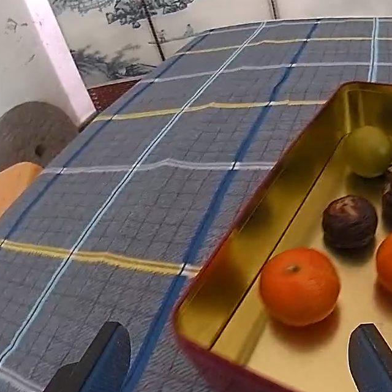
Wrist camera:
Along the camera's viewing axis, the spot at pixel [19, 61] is 1.52 m out.
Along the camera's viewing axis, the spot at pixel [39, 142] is 1.57 m out.
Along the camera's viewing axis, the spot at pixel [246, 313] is 0.20 m out.
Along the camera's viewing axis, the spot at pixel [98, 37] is 1.52 m out.
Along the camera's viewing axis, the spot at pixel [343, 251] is 0.21 m out.
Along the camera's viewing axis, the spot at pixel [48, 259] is 0.29 m out.
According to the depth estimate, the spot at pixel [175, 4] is 1.28 m from the camera.
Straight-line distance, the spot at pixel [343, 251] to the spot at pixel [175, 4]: 1.32 m.
